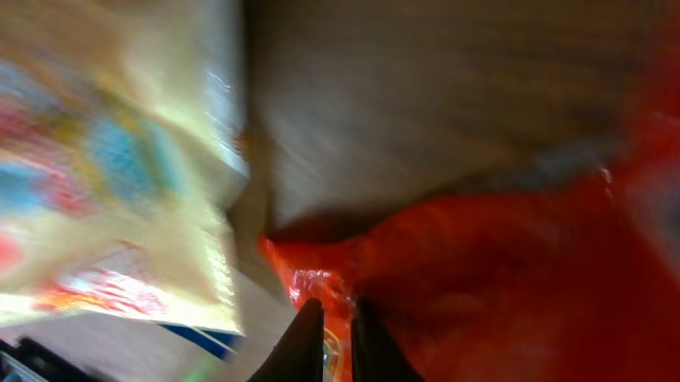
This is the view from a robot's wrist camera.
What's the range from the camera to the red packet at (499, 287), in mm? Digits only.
84
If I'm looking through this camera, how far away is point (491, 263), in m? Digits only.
0.083
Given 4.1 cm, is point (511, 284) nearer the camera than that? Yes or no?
No
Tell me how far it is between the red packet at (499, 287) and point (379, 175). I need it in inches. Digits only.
1.6
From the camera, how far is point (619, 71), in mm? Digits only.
65
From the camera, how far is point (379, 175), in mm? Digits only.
97
